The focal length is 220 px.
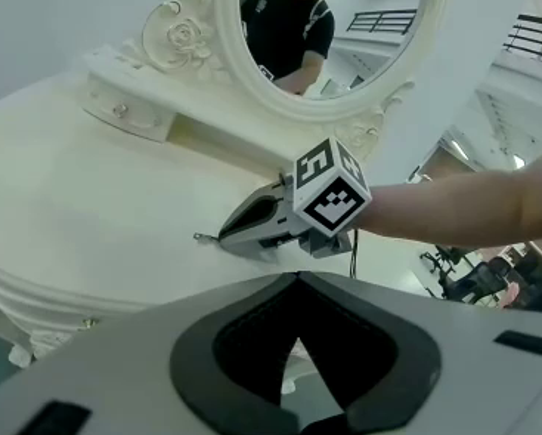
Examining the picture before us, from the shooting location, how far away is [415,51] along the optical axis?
16.54 inches

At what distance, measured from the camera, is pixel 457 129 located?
289.7 cm

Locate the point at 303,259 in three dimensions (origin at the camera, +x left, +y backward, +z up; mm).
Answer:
(-55, -385, -73)

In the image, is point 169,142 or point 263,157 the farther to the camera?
point 263,157

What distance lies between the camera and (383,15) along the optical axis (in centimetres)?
291.6

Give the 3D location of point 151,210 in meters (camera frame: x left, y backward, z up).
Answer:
(0.160, -0.286, 0.004)

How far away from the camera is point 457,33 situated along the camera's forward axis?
38.2 centimetres

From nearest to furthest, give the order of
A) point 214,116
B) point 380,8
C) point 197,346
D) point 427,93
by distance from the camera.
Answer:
1. point 197,346
2. point 214,116
3. point 427,93
4. point 380,8

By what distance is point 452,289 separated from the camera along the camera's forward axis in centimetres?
215.6

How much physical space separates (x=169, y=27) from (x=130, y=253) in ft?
1.37

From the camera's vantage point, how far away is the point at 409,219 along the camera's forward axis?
0.824ft

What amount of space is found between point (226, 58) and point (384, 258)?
605mm

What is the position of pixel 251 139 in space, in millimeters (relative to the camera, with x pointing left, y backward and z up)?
(40, -423, 152)

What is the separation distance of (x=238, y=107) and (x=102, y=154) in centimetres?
30.0

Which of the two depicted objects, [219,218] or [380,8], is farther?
[380,8]

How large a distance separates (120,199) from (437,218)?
40.1 cm

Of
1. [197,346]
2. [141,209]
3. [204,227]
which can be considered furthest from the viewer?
[204,227]

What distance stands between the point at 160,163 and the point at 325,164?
0.940 ft

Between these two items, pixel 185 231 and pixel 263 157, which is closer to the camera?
pixel 185 231

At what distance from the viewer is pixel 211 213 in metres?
0.35

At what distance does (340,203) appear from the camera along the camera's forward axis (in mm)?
229

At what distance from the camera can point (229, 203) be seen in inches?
15.30

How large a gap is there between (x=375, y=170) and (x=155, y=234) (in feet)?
2.20
